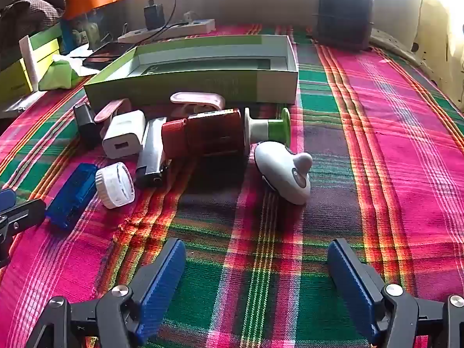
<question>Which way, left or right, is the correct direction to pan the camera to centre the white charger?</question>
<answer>Left</answer>
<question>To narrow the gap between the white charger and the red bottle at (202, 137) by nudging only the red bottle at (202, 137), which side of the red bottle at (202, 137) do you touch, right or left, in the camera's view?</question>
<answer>Right</answer>
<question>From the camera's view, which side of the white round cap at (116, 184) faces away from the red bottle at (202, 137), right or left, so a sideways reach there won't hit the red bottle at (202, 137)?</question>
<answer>Left</answer>
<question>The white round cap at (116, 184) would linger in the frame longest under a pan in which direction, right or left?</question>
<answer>Left</answer>
